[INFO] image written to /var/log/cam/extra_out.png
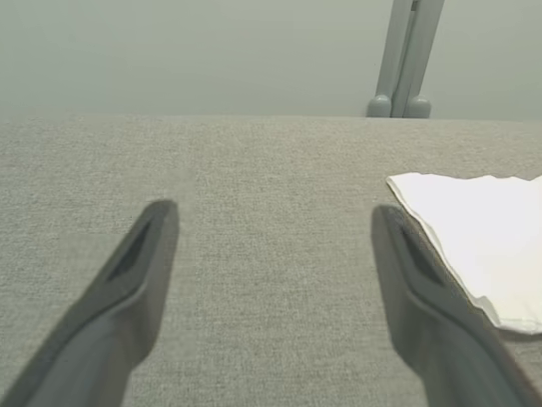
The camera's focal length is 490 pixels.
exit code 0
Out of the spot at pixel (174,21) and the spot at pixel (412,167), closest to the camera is the spot at pixel (412,167).
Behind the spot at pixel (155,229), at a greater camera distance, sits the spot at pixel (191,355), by 4 inches.
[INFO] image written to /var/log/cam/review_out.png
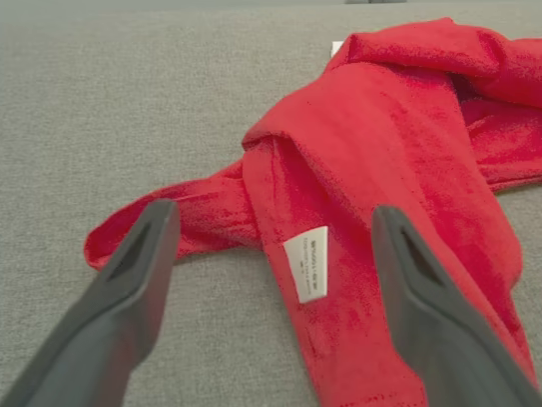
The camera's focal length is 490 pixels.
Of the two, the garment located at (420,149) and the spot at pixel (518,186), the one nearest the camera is the garment located at (420,149).
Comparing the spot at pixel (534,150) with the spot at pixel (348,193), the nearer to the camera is the spot at pixel (348,193).
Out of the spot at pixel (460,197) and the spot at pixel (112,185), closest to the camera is the spot at pixel (460,197).
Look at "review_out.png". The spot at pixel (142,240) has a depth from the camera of 4 inches.
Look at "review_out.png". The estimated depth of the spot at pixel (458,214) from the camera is 8 inches.
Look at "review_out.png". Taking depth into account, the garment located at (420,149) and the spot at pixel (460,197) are 1 inch apart.
